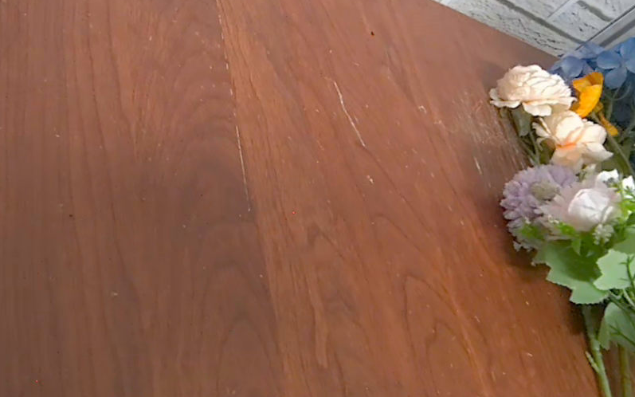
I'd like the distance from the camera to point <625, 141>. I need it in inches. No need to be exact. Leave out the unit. 22
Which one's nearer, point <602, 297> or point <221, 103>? point <221, 103>
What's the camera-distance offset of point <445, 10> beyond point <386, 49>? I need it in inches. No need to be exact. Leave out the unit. 4
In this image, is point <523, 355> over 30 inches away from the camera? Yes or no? No
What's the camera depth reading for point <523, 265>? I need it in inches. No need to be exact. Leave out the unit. 17
